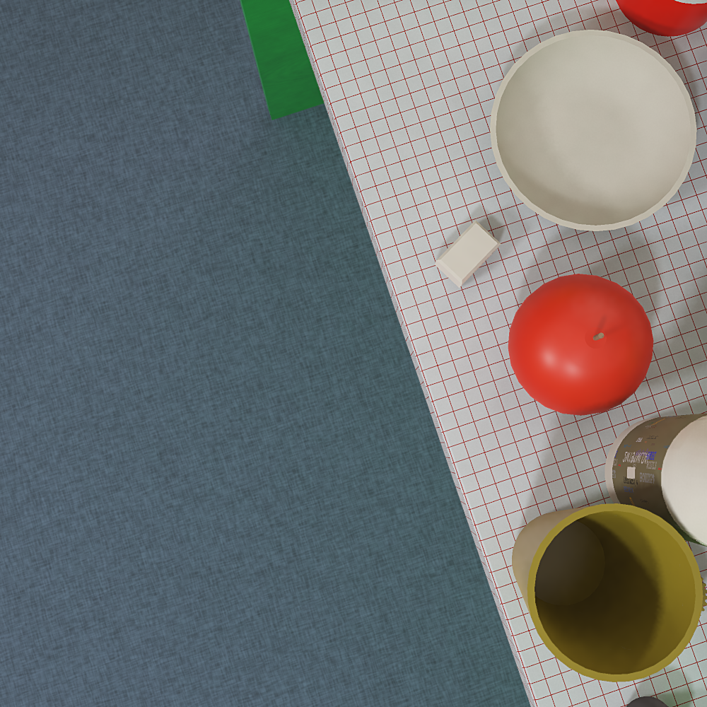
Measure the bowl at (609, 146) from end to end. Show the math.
Real size ≈ 10.5 cm
Edges: (521, 58), (665, 202)
Size in pixels = √((665 - 521)² + (202 - 58)²) = 204 px
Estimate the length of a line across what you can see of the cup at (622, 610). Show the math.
Real size ≈ 7.2 cm
Edges: (581, 507), (648, 675)
Size in pixels = √((648 - 581)² + (675 - 507)²) = 181 px
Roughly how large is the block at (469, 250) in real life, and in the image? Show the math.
Real size ≈ 3.1 cm
Edges: (446, 275), (488, 232)
Size in pixels = √((488 - 446)² + (275 - 232)²) = 60 px
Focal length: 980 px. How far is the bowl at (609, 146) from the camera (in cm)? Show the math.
Distance = focal length · real size / size in pixels = 980 · 10.5 / 204 = 50.4 cm
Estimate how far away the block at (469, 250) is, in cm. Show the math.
Distance = focal length · real size / size in pixels = 980 · 3.1 / 60 = 50.6 cm
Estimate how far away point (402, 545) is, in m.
1.37
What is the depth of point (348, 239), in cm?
141.0
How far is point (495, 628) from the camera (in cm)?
136.1
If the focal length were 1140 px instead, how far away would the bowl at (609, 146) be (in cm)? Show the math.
Distance = focal length · real size / size in pixels = 1140 · 10.5 / 204 = 58.7 cm
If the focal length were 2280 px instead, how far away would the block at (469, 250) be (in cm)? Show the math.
Distance = focal length · real size / size in pixels = 2280 · 3.1 / 60 = 117.8 cm
